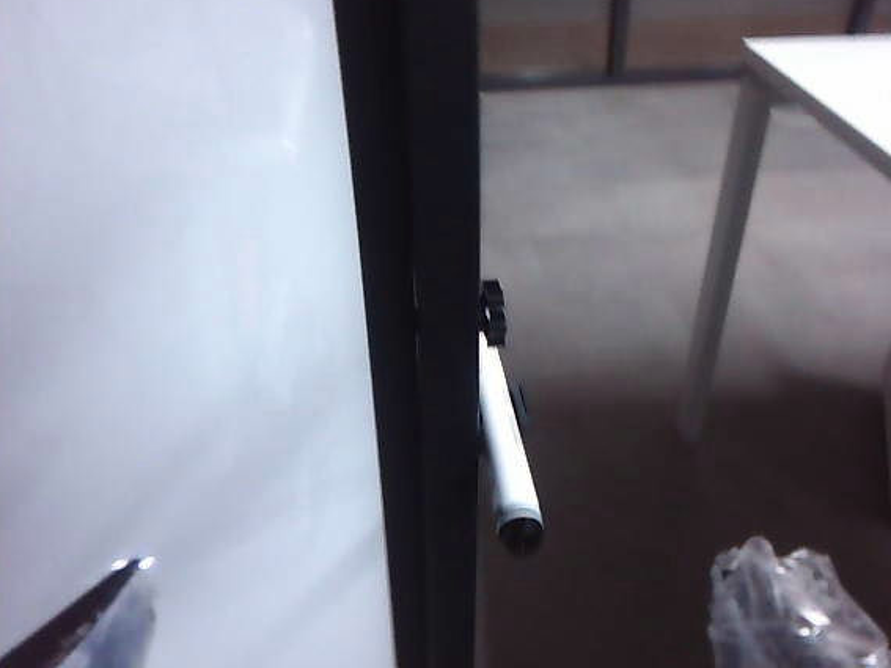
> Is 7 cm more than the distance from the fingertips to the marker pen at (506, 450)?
No
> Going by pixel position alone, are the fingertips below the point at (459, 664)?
No
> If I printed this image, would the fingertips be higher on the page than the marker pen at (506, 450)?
No
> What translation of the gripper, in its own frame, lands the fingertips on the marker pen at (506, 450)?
Right 1.0 cm, then down 10.7 cm, then forward 13.2 cm
